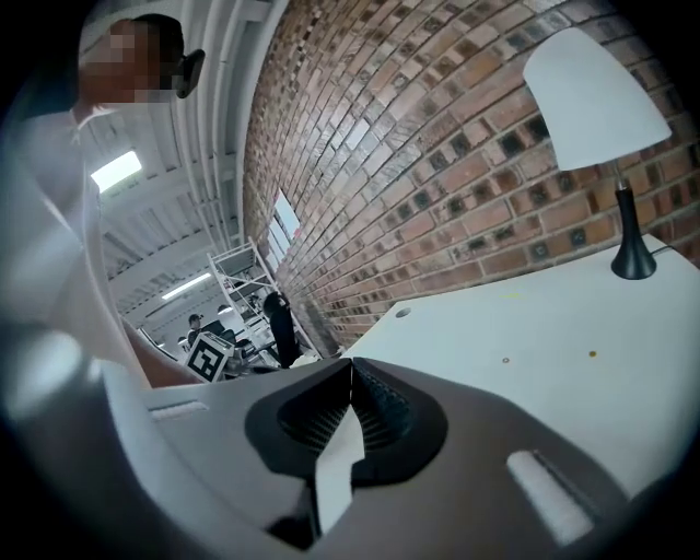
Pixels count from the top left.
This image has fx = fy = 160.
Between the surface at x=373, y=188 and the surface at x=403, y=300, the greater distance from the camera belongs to the surface at x=403, y=300.
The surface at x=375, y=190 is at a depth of 20.1in.
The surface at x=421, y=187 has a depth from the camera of 15.9in.
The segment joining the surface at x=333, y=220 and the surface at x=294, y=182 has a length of 14.2in.
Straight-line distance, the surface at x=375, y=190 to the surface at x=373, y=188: 0.5in.
